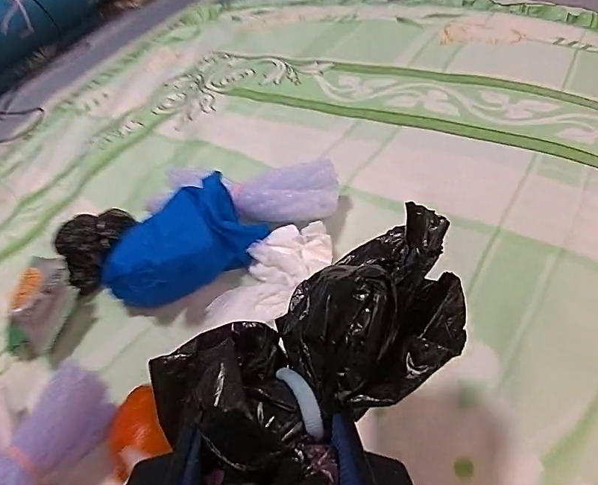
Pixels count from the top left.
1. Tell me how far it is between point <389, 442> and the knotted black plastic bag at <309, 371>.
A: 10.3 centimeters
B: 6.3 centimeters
A
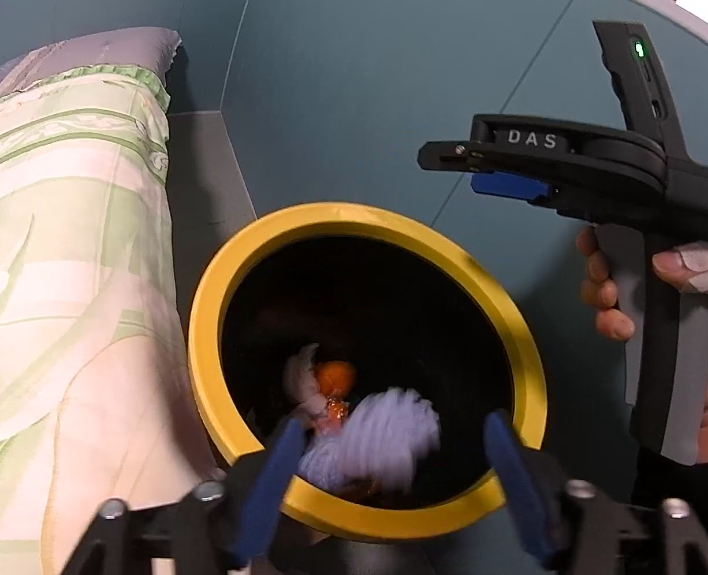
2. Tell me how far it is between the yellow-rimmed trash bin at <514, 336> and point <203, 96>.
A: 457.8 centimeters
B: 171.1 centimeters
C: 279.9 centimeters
B
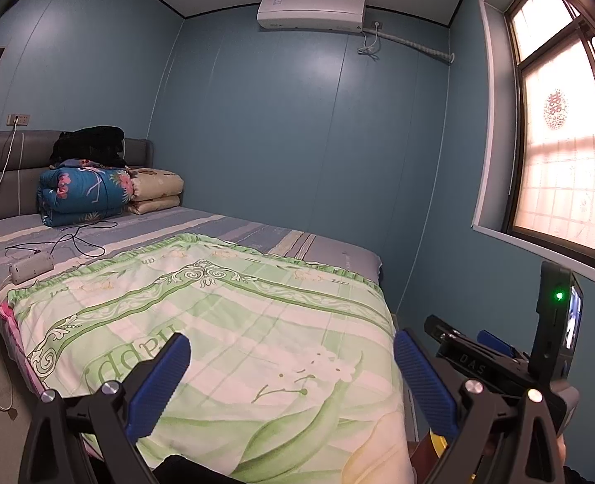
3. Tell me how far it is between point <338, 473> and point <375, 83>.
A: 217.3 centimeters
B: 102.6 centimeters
A
